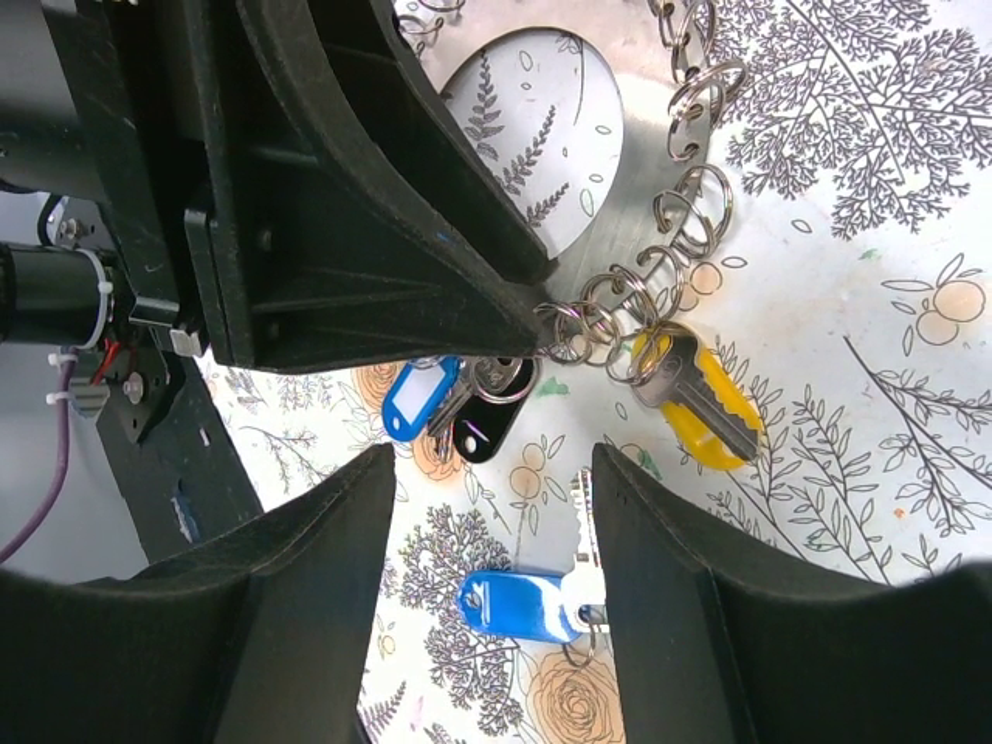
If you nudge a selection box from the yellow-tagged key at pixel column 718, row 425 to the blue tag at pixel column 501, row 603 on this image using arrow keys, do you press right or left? left
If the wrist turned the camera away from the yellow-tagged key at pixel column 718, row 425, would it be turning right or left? left
